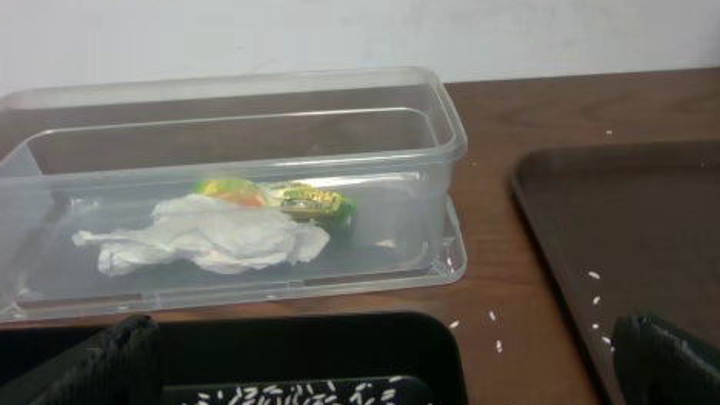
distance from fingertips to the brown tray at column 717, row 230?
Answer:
Around 36.2 cm, I'd say.
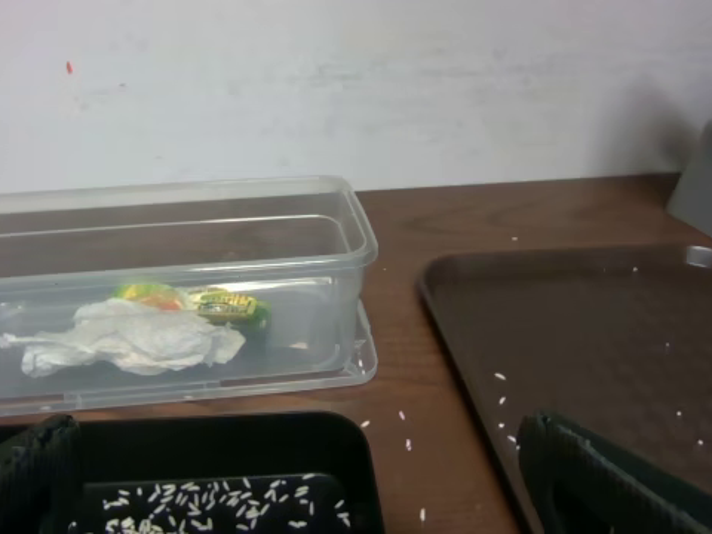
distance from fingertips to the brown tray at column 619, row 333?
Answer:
Around 36.2 cm, I'd say.
